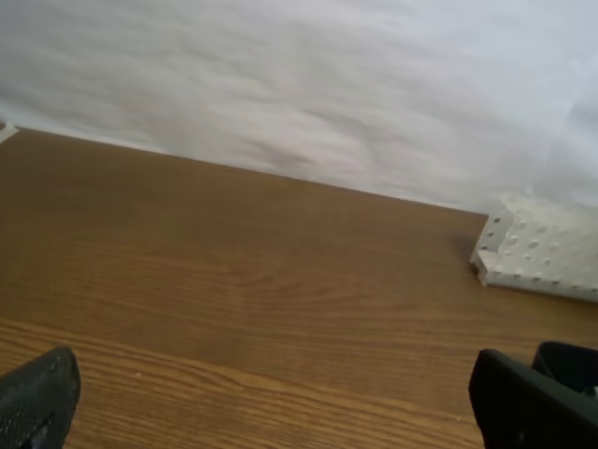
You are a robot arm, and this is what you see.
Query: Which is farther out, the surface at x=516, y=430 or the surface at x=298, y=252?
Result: the surface at x=298, y=252
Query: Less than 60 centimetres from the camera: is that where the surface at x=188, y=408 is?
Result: yes
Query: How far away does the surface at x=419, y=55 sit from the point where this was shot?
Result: 53.6 centimetres
